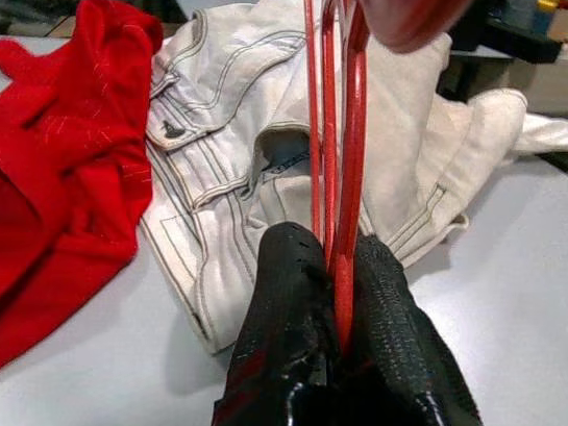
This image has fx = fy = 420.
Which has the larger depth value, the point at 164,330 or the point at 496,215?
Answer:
point at 496,215
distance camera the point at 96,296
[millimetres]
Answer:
244
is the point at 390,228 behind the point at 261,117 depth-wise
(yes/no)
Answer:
No
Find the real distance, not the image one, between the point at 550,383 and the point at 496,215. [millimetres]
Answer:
164
